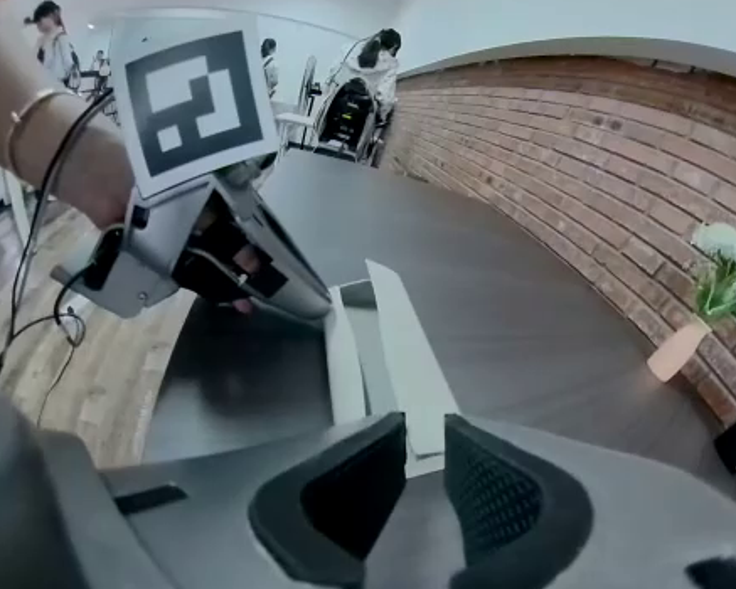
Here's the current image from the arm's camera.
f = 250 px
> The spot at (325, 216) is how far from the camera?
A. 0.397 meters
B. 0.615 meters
A
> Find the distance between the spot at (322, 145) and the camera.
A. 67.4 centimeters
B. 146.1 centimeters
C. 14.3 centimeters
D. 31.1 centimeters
B
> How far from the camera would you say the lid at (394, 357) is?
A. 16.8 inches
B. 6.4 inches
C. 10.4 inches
B
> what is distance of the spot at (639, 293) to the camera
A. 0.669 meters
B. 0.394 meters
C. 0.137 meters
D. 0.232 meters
B
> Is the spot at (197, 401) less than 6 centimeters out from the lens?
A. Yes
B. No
B
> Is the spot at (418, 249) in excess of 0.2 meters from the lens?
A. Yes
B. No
A
